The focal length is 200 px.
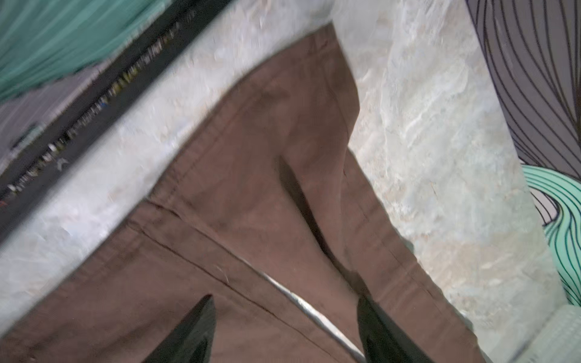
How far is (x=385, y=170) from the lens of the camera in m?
0.24

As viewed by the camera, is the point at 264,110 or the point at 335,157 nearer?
the point at 264,110

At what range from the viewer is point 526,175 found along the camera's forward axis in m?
0.32

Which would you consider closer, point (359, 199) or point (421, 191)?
point (359, 199)

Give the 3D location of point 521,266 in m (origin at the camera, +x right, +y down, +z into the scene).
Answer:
(0.430, 0.135, 0.371)

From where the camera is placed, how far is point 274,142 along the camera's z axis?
0.20 m

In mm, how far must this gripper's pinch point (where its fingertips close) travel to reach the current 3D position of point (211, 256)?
137

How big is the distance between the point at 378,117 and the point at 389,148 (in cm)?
3.7

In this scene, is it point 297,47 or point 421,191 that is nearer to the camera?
point 297,47

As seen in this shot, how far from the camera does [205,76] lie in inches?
6.79

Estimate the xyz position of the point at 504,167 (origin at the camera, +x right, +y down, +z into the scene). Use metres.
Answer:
(0.324, -0.027, 0.301)

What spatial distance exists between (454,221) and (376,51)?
0.25 metres

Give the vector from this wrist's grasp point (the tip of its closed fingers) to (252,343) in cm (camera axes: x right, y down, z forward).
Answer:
(-4.0, 12.5, 15.0)

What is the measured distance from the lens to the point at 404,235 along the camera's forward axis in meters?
0.28

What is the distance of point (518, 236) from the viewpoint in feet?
1.14

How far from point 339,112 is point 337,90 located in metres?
0.02

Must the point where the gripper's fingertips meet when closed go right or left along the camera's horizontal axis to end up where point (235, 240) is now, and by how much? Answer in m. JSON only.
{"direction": "left", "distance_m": 0.051}

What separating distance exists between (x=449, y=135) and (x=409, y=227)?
12.1cm

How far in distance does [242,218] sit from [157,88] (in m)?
0.13

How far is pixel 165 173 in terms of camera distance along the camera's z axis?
0.18 m

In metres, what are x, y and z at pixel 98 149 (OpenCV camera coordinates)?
(-0.151, -0.028, 0.164)

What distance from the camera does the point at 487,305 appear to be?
1.210ft

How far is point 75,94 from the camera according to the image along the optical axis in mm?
189

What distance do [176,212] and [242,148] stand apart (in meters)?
0.08

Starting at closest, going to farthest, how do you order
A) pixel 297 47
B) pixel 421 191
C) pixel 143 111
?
1. pixel 143 111
2. pixel 297 47
3. pixel 421 191

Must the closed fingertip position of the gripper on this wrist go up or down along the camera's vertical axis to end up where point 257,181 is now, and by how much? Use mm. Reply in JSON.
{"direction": "up", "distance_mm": 56}

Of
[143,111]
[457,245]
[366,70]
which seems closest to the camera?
[143,111]
